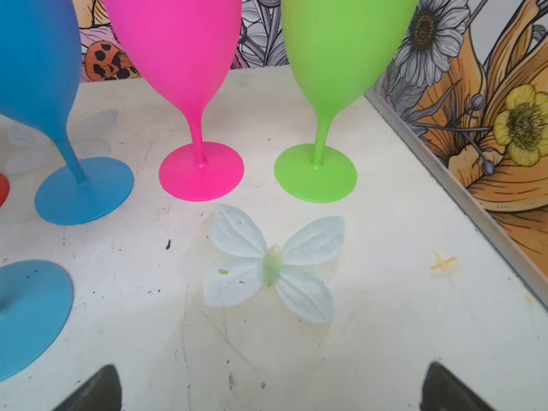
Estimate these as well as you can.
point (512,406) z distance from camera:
16.0 centimetres
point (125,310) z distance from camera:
18.3 centimetres
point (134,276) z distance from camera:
19.8 centimetres
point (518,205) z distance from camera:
29.0 centimetres
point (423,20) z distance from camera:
37.2 centimetres
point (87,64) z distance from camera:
37.4 centimetres
